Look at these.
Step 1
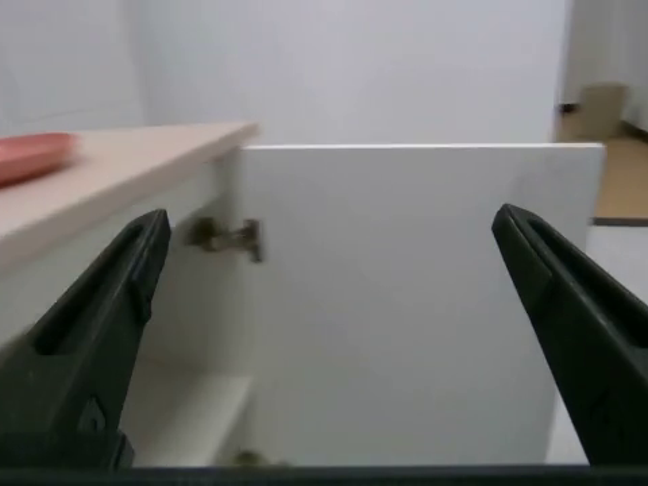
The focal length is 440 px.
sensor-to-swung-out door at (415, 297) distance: 585 mm
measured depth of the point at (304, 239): 572 mm
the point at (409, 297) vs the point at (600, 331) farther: the point at (409, 297)
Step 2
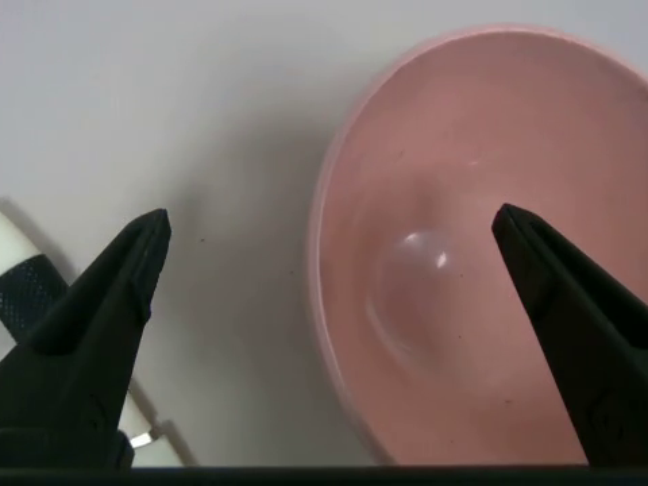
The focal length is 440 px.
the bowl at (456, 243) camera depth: 197 mm
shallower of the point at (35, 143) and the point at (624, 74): the point at (624, 74)
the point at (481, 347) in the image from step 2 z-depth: 193 mm
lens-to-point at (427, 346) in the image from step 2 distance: 188 mm
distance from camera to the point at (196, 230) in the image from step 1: 579 mm
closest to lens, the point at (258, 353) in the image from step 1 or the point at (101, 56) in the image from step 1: the point at (258, 353) in the image from step 1
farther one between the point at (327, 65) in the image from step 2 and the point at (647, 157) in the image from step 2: the point at (327, 65) in the image from step 2
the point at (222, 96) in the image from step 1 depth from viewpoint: 1118 mm
